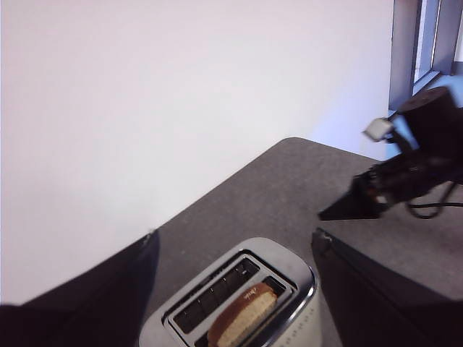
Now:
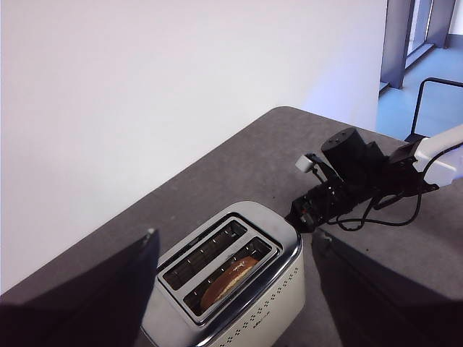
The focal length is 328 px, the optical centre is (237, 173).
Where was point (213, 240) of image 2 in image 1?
[225, 279]
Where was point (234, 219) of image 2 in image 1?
[246, 257]
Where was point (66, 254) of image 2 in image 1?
hidden
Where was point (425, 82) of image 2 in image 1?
hidden
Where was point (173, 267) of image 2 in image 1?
[184, 308]
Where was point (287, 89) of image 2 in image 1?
[296, 120]
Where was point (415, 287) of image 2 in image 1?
on the gripper
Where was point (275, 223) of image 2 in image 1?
[289, 261]
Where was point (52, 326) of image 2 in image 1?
on the gripper
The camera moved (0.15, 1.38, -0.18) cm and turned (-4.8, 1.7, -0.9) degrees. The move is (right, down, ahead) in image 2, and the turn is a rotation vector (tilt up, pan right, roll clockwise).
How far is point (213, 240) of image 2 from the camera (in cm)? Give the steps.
In image 1: (225, 279)
Lens distortion: small
Without the rotation = (225, 279) rotated by (4.8, -1.7, 0.9) degrees = (214, 249)
Shift in y = 249 - 240 = 9 px, too small to triangulate
Depth by eye: about 51.6 cm
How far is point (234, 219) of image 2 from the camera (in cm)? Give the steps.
In image 1: (246, 257)
Lens distortion: small
Without the rotation = (246, 257) rotated by (4.8, -1.7, 0.9) degrees = (235, 228)
Shift in y = 228 - 219 = 9 px, too small to triangulate
Depth by eye: about 53.2 cm
